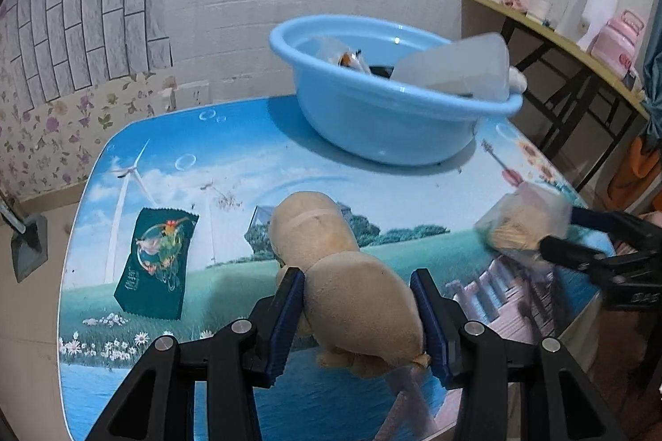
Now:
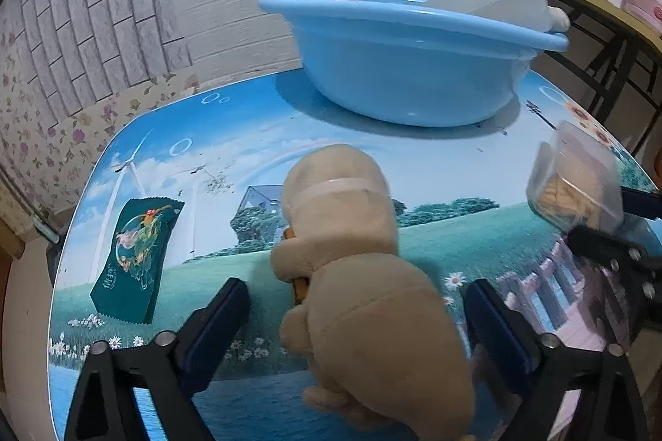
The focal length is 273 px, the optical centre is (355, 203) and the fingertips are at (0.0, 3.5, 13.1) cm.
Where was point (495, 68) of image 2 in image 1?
[457, 126]
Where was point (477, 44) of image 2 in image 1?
[444, 113]
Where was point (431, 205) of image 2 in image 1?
[399, 229]
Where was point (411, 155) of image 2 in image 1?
[383, 187]
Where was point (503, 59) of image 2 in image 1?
[463, 121]
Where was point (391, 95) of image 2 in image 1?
[371, 140]
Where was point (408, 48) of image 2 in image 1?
[386, 109]
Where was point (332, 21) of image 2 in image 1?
[333, 83]
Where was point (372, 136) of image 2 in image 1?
[352, 169]
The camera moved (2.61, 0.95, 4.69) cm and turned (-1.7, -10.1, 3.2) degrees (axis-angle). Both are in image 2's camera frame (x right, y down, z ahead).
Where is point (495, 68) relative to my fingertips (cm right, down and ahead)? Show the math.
Same point in image 1: (457, 126)
Lens distortion: too large to triangulate
Estimated depth ≈ 13.4 cm
Right of the camera ≈ 8.4 cm
Down from the camera ≈ -8.1 cm
Offset = (right, down, depth) - fingertips = (8.4, -8.1, 13.4) - (0.0, 3.5, 13.1) = (8.4, -11.6, 0.3) cm
Between the fingers? no
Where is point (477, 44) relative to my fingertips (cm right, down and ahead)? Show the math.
Same point in image 1: (444, 113)
Lens distortion: too large to triangulate
Estimated depth ≈ 11.2 cm
Right of the camera ≈ 6.2 cm
Down from the camera ≈ -8.2 cm
Offset = (right, down, depth) - fingertips = (6.2, -8.2, 11.2) - (0.0, 3.5, 13.1) = (6.2, -11.7, -1.9) cm
Between the fingers? no
